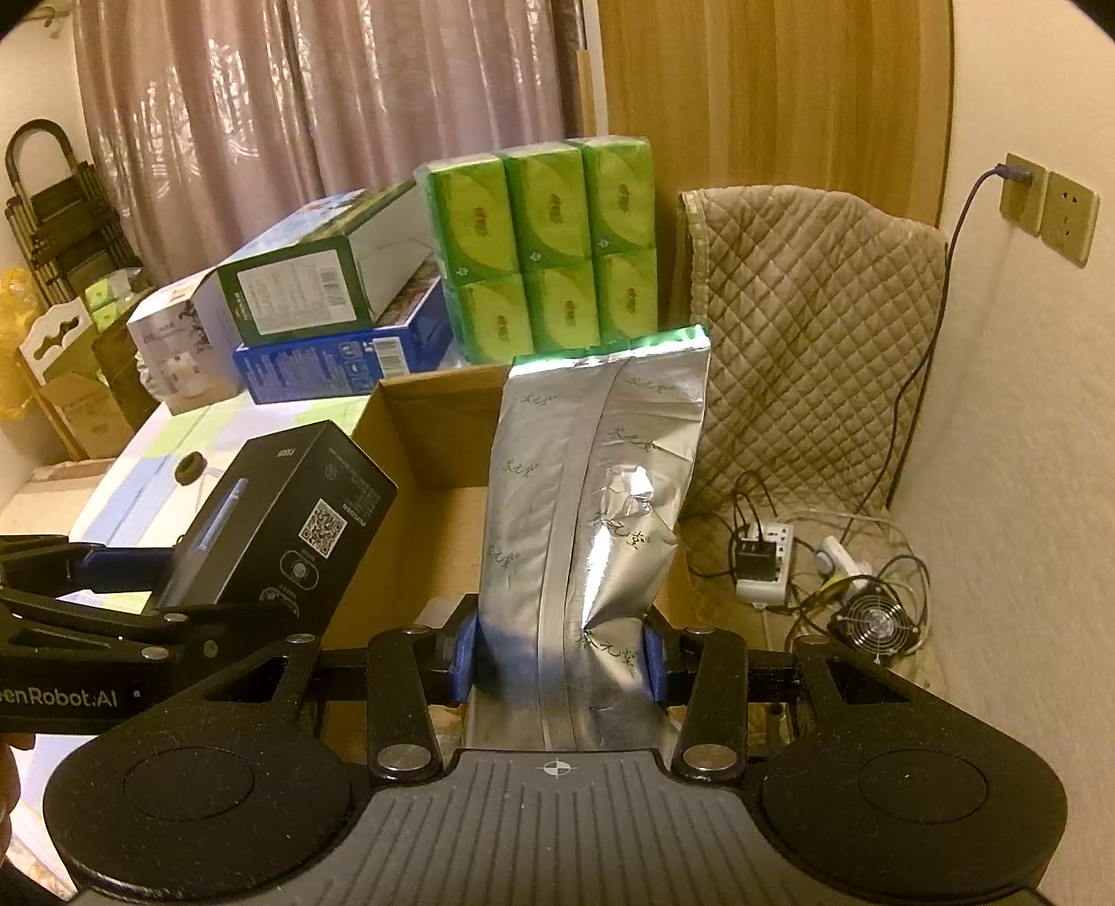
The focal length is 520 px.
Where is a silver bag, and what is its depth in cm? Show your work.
Position in the image: (594, 451)
Opposite edges: (485, 527), (676, 545)
Apparent size = √((676 − 485)² + (545 − 527)²) = 192 px
Real size ≈ 4.8 cm
Depth = focal length × real size ÷ apparent size = 520 × 4.8 ÷ 192 = 13.0 cm
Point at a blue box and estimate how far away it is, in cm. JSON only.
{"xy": [408, 341], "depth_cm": 55.1}
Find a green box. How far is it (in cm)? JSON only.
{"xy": [617, 162], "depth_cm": 46.5}
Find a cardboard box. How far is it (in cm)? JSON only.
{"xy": [331, 265], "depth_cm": 48.9}
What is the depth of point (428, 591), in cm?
39.2
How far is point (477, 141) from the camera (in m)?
1.192
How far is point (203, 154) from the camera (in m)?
1.133
